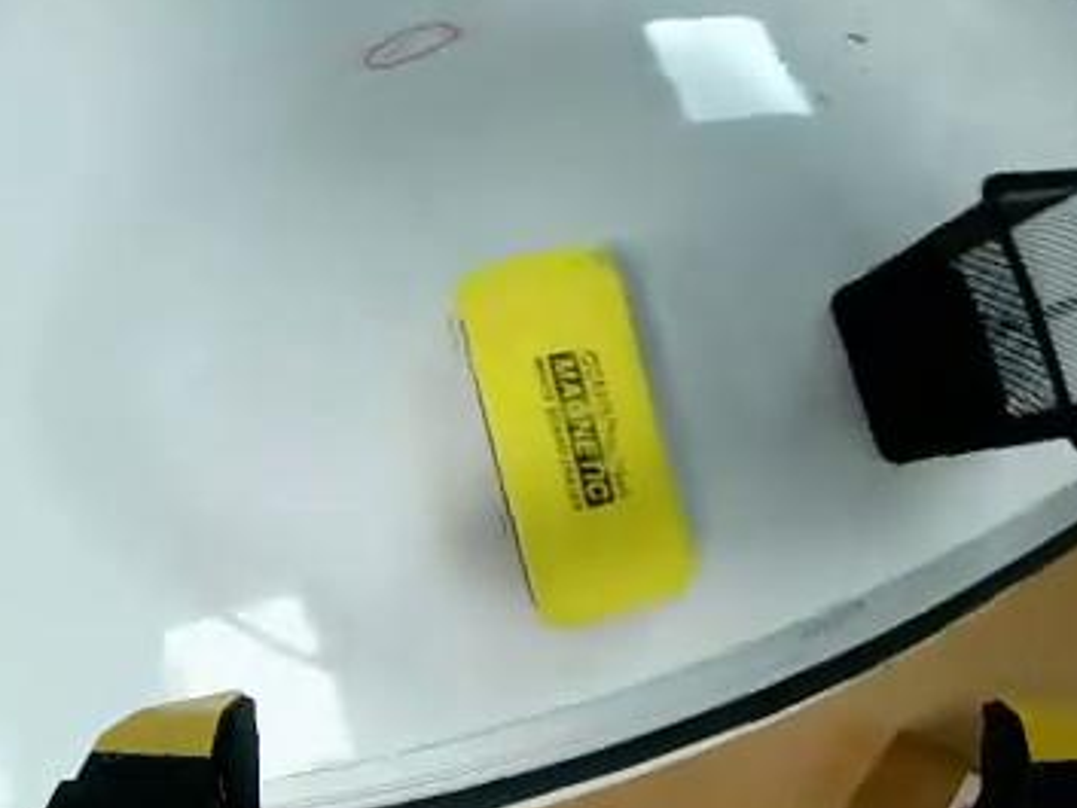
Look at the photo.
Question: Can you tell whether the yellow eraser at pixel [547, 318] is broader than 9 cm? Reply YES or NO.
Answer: NO.

